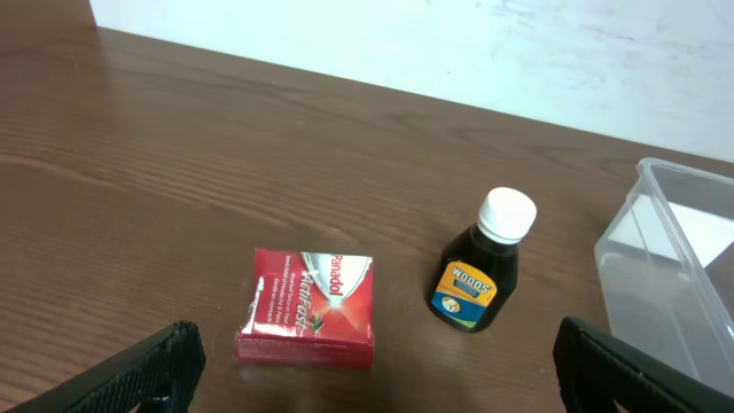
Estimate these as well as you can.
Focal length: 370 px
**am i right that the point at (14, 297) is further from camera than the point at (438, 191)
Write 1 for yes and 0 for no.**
0

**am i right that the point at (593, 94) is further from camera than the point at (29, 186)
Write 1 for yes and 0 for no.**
1

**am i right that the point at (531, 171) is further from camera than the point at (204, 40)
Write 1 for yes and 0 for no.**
0

